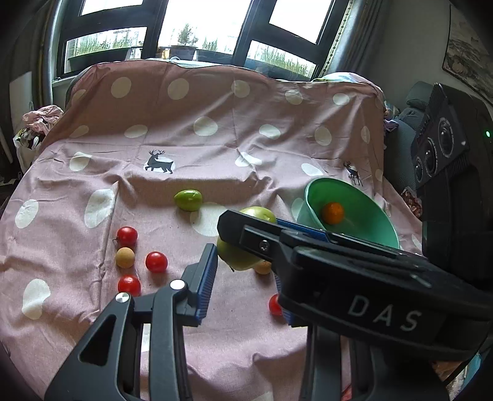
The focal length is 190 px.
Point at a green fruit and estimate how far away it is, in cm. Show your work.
Location: (189, 199)
Edges: (174, 200), (202, 200)
Apparent span = 202 − 174 = 28 px
True span ≈ 4.4 cm
Distance from the camera = focal length × true span ÷ apparent span = 190 × 4.4 ÷ 28 = 29.9 cm
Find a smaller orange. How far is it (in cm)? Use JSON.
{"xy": [332, 212], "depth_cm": 33.9}
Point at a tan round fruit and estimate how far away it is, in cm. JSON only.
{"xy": [125, 256], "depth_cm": 19.2}
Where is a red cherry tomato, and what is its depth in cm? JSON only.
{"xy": [156, 262], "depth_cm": 20.1}
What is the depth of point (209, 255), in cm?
10.5
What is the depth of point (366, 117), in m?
0.57
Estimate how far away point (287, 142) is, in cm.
56.6
